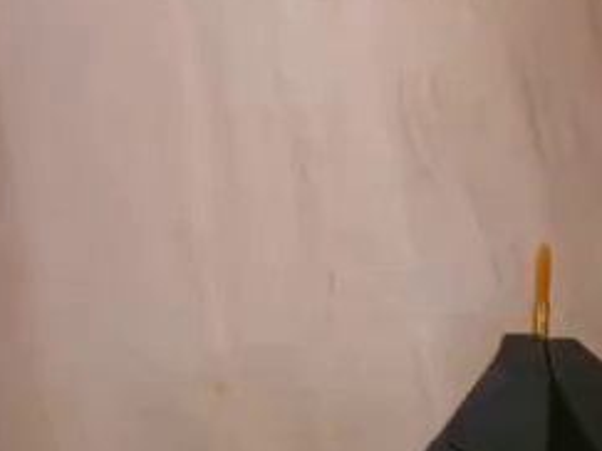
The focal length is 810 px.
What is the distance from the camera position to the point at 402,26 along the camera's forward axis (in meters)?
0.164

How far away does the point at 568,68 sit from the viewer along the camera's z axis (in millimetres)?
153

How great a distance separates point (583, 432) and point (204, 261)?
0.105m

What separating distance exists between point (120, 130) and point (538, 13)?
3.47 inches

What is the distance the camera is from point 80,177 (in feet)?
0.583

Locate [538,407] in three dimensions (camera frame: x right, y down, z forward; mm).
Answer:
(24, 18, 78)

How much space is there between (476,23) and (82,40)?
0.269 feet

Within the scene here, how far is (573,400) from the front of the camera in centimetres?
7.9

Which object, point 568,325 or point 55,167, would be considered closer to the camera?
point 568,325

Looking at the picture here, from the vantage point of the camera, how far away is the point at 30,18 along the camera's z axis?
187 millimetres

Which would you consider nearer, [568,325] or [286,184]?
[568,325]

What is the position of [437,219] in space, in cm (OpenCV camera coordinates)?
(2.7, -0.1, 15.5)

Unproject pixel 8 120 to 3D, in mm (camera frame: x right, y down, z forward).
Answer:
(-58, -21, 184)

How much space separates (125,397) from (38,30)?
79 mm

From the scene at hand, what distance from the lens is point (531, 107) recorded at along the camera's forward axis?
0.503 ft

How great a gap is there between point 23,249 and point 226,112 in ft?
0.163

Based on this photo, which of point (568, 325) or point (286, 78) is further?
point (286, 78)

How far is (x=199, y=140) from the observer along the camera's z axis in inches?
6.77

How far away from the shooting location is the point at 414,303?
15.4 cm

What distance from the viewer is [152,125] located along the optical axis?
175mm

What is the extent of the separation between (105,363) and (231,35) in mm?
70
